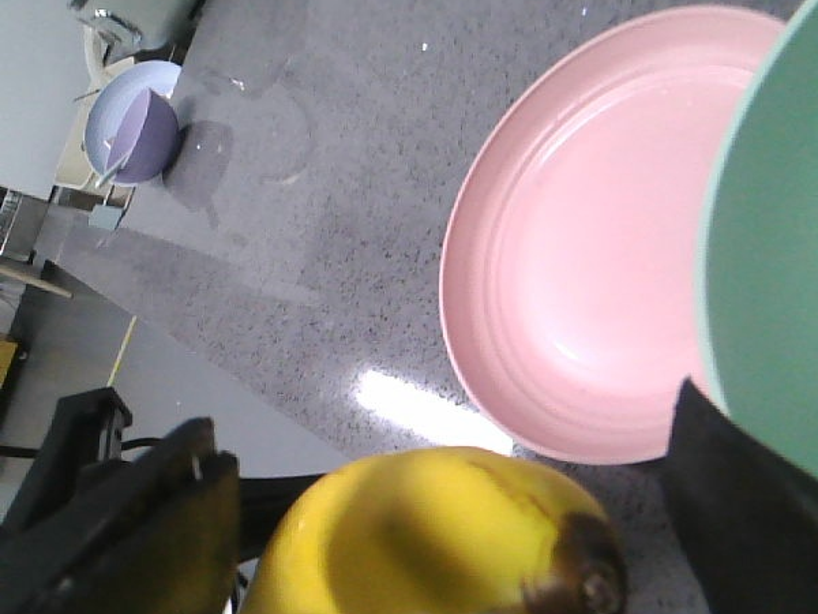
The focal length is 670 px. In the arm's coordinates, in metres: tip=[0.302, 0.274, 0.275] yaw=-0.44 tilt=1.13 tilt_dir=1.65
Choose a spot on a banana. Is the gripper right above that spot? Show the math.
Banana: pixel (428, 532)
Spot straight below the gripper: (449, 462)
Offset right in the image ≈ 0.002 m
Offset up in the image ≈ -0.012 m
Image right, in the arm's axes = (cos(yaw), sin(yaw)) = (cos(-0.44), sin(-0.44)) = (0.905, -0.426)
Image up, in the arm's axes = (-sin(yaw), cos(yaw)) = (0.426, 0.905)
Move = offset right × image right + offset up × image up = 0.002 × (0.905, -0.426) + (-0.012) × (0.426, 0.905) = (-0.003, -0.012) m
Goal = tip + move = (0.302, 0.274) + (-0.003, -0.012) = (0.299, 0.262) m
Length of the move = √((-0.003)² + (-0.012)²) = 0.012 m
Lined up (within 0.02 m)? 0.012 < 0.02, so yes
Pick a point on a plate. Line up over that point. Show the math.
Plate: pixel (567, 273)
Spot straight below the gripper: (449, 462)
Offset right in the image ≈ -0.073 m, after correcting for the viewing angle (in raw pixels, the point is right of the landing spot)
Offset up in the image ≈ 0.131 m
Image right, in the arm's axes = (cos(yaw), sin(yaw)) = (cos(-0.44), sin(-0.44)) = (0.905, -0.426)
Image up, in the arm's axes = (-sin(yaw), cos(yaw)) = (0.426, 0.905)
Move = offset right × image right + offset up × image up = -0.073 × (0.905, -0.426) + 0.131 × (0.426, 0.905) = (-0.010, 0.150) m
Goal = tip + move = (0.302, 0.274) + (-0.010, 0.150) = (0.292, 0.424) m
Length of the move = √((-0.010)² + 0.150²) = 0.150 m
Already lined up (within 0.02 m)? 0.150 ≥ 0.02, so no
